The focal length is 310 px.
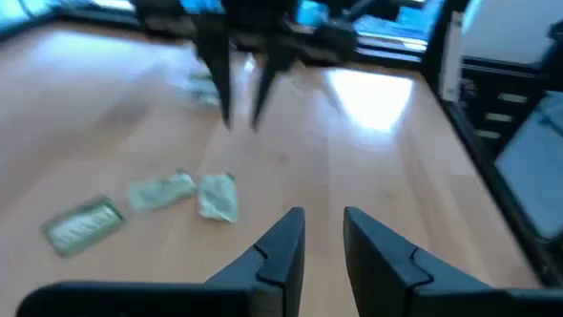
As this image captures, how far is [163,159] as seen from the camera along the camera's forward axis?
1.107 ft

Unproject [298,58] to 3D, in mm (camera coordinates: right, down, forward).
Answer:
(14, -86, 267)

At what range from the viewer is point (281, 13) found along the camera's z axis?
259 millimetres

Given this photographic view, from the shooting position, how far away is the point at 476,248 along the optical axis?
288 millimetres

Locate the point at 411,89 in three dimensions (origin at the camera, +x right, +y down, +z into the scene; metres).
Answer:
(0.228, -0.121, 0.540)

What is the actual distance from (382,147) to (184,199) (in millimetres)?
250

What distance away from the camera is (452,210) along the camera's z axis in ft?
1.059

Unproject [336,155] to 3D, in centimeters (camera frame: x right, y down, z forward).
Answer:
(6.7, -0.4, 37.6)

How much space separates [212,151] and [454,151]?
0.315m

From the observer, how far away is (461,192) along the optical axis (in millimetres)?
347

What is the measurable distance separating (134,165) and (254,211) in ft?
0.459

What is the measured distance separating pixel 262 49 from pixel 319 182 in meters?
0.148

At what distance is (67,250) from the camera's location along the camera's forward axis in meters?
0.244

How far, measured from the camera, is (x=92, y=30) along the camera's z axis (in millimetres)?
595

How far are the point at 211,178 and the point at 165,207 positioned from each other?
55 millimetres

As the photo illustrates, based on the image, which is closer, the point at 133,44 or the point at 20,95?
the point at 20,95

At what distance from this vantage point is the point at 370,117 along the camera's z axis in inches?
17.75

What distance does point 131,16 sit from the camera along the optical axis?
61.7cm

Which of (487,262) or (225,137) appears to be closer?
(487,262)

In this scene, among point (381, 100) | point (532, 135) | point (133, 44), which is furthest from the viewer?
point (532, 135)

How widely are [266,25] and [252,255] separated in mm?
233

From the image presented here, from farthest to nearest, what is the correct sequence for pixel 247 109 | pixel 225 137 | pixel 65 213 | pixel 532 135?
pixel 532 135 > pixel 247 109 > pixel 225 137 > pixel 65 213

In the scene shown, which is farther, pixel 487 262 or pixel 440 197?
pixel 440 197
